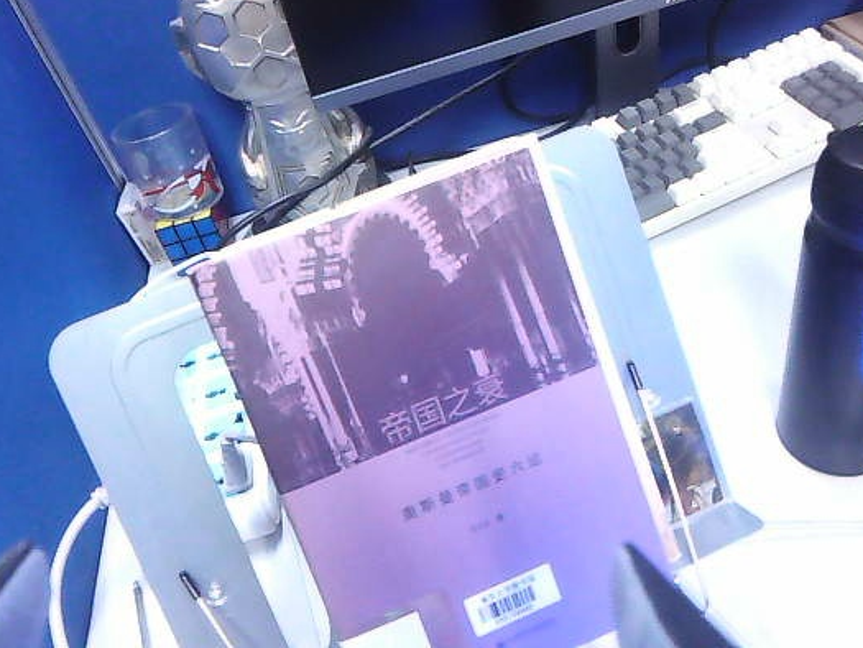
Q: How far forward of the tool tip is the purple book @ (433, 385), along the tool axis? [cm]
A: 18.2 centimeters.
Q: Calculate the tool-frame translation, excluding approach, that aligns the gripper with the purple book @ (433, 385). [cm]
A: Right: 2.2 centimeters, then down: 11.9 centimeters.
